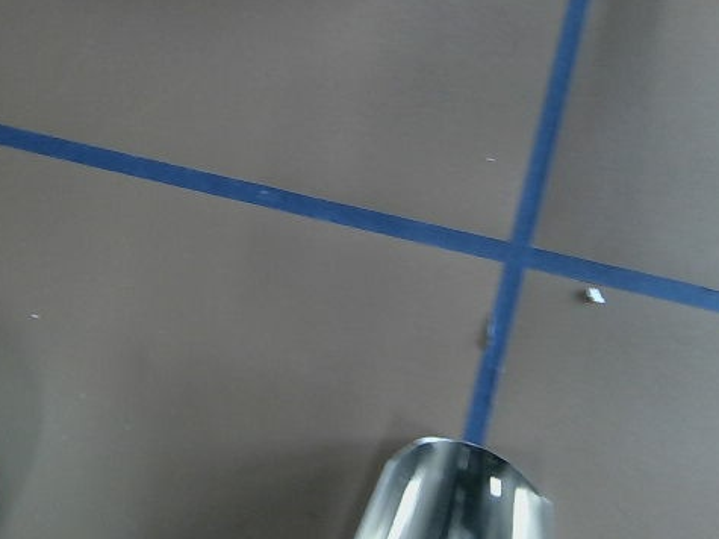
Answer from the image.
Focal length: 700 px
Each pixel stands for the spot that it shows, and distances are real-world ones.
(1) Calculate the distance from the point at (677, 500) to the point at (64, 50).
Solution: 14.5 inches.
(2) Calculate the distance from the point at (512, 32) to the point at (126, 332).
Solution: 9.5 inches.
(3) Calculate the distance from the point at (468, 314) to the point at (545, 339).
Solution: 1.5 inches.
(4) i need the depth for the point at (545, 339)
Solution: 13.3 inches.
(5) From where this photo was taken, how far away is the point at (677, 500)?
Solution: 13.0 inches.
